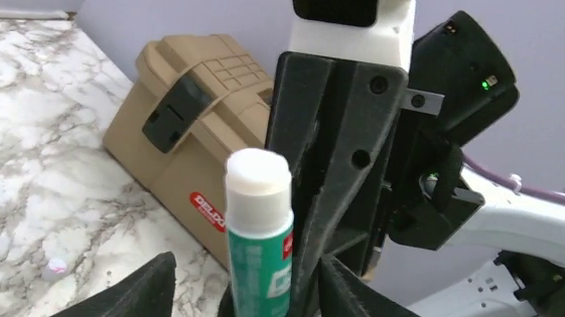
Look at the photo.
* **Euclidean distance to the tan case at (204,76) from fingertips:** 42.3 centimeters.
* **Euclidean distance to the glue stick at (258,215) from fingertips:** 4.5 centimeters.
